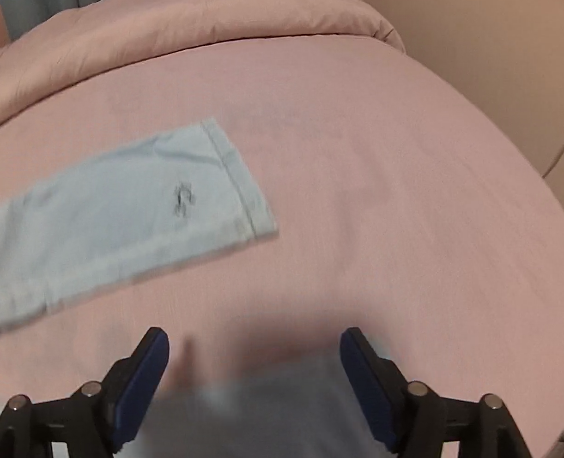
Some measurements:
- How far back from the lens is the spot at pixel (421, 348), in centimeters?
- 14.1 centimeters
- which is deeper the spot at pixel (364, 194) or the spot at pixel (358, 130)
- The spot at pixel (358, 130)
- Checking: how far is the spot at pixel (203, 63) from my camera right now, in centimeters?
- 34.5 centimeters
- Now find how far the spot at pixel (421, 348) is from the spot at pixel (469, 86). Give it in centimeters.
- 81.1 centimeters
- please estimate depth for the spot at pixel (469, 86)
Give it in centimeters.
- 60.2 centimeters
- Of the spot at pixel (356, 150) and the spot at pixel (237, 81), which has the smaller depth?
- The spot at pixel (356, 150)
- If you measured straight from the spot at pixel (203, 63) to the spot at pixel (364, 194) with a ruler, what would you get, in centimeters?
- 30.5 centimeters
